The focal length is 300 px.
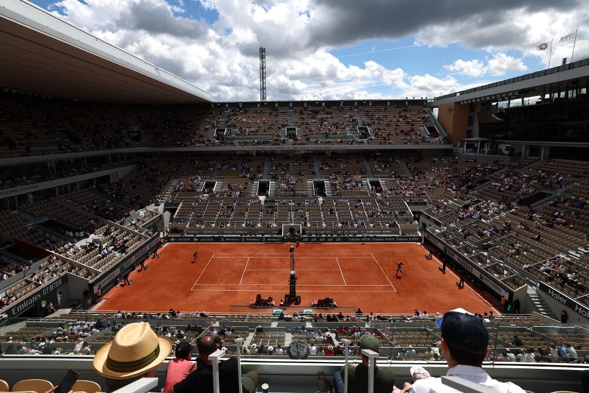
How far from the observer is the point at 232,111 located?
2245 inches

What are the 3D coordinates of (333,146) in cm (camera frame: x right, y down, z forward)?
(635, -802, 4897)

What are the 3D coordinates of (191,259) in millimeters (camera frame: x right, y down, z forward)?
(-10080, 6149, 29656)

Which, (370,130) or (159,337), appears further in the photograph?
(370,130)

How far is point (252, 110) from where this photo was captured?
5747 centimetres

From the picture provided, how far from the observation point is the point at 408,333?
23.9ft

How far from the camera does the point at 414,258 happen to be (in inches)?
1160

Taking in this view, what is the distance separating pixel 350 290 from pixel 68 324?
1755 centimetres

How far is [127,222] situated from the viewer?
32969 mm

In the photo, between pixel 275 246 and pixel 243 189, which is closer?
pixel 275 246

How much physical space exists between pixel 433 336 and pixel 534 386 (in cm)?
224

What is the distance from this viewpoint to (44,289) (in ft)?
64.2

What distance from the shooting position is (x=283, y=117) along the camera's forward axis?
5591cm

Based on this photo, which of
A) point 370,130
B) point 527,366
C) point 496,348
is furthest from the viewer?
point 370,130

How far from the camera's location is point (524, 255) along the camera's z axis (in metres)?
23.4

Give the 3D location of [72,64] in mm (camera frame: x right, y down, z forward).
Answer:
(-18446, -10953, 25203)

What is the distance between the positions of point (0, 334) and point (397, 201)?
1501 inches

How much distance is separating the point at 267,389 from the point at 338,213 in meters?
34.1

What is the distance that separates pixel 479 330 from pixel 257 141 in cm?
4982

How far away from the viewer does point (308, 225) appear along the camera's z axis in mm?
36531

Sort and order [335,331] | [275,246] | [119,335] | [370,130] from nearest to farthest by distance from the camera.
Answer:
[119,335]
[335,331]
[275,246]
[370,130]

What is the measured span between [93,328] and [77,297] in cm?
1148

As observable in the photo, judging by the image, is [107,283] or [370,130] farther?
[370,130]
